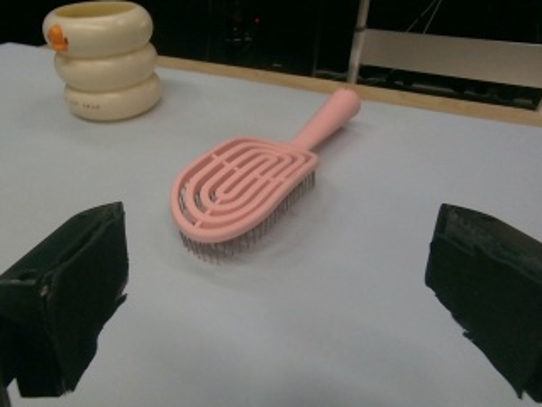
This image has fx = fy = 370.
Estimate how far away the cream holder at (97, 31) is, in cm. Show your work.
Actual size ≈ 9.6 cm
Edge pixels: (56, 68), (154, 52)
Size in the image = √((154 - 56)² + (68 - 52)²) = 99 px
Distance from the camera = focal length × actual size / size in the image = 370 × 9.6 / 99 = 35.9 cm
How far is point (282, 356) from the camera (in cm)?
17.9
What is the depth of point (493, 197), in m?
0.272
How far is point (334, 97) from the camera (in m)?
0.335
